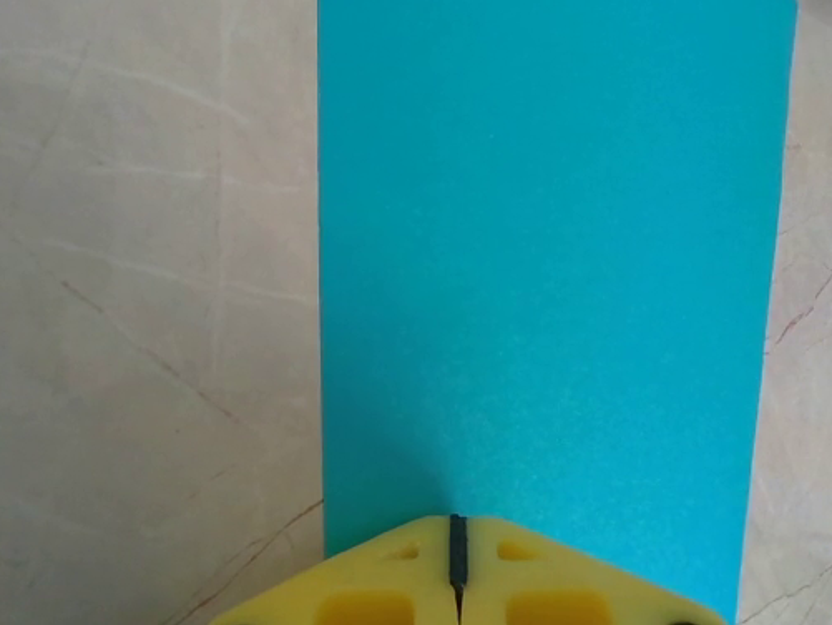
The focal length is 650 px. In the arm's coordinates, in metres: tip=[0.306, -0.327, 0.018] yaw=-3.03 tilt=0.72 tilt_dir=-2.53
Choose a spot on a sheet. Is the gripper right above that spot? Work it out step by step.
Sheet: pixel (547, 240)
Going straight down, the gripper lands at: (447, 547)
Offset right in the image ≈ 0.018 m
Offset up in the image ≈ 0.043 m
Image right, in the arm's axes = (cos(yaw), sin(yaw)) = (cos(-3.03), sin(-3.03)) = (-0.994, -0.111)
Image up, in the arm's axes = (-sin(yaw), cos(yaw)) = (0.111, -0.994)
Move = offset right * image right + offset up * image up = 0.018 * (-0.994, -0.111) + 0.043 * (0.111, -0.994) = (-0.013, -0.045) m
Target = tip + move = (0.306, -0.327) + (-0.013, -0.045) = (0.293, -0.372) m
Length of the move = sqrt((-0.013)^2 + (-0.045)^2) = 0.047 m
Lined up (within 0.02 m)? 0.047 >= 0.02, so no
